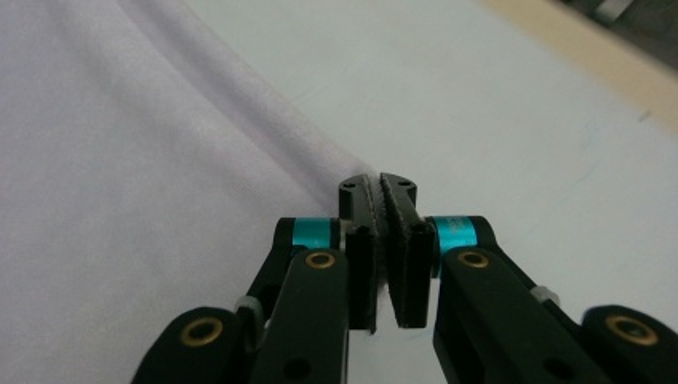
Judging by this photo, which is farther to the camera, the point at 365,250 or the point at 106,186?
the point at 106,186

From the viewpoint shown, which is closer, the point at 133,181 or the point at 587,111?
the point at 133,181

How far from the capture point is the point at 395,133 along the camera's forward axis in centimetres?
18.2

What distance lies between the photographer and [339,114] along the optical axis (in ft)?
0.612

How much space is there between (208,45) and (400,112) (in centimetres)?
11.7

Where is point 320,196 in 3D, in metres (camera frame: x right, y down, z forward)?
(-0.008, 0.002, 0.163)

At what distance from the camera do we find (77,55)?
20.2 cm

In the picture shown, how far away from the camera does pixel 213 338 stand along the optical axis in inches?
2.11

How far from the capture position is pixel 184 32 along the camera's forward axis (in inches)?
8.09

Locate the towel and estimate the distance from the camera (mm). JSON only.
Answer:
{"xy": [144, 175], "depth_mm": 166}

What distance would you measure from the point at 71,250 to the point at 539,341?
17.5 centimetres

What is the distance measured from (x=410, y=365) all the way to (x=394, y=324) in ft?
0.053

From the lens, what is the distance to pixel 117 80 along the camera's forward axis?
0.193 meters

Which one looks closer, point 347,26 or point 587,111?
point 587,111

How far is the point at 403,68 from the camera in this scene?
20.5cm

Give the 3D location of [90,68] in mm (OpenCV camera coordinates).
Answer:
(-142, -71, 197)

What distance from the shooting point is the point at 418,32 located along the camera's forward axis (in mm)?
219
